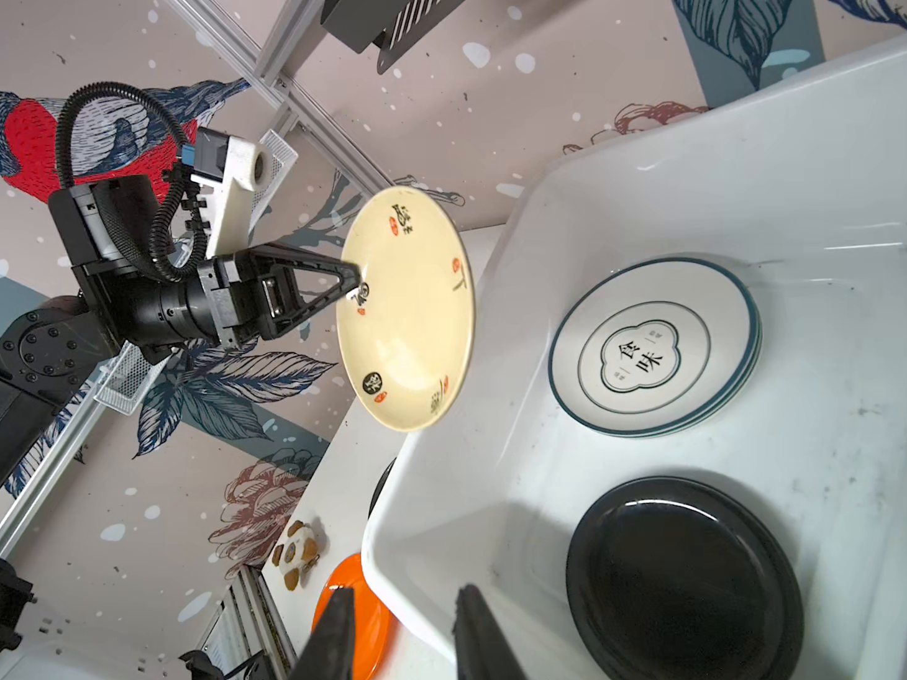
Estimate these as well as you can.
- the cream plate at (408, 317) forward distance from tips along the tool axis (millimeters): 220
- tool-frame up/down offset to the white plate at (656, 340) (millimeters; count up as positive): -71
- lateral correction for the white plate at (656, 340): right
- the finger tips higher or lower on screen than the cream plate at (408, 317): lower
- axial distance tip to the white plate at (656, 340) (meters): 0.30
